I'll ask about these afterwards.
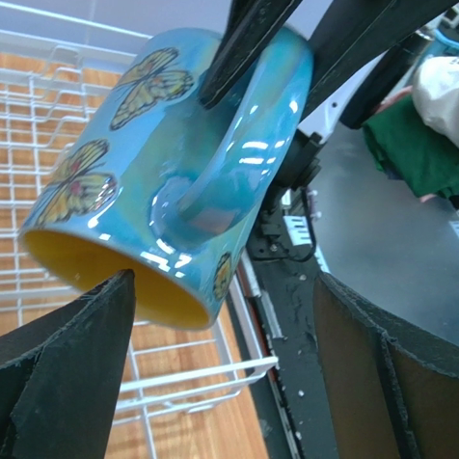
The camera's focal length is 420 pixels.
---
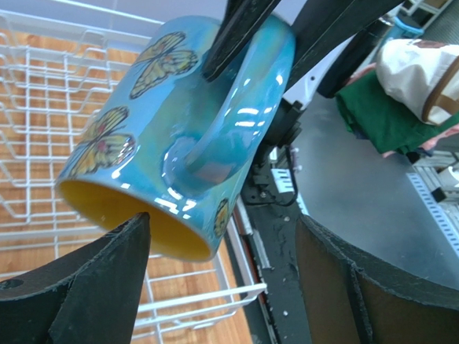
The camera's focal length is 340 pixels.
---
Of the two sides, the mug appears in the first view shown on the left.
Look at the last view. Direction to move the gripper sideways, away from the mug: right.
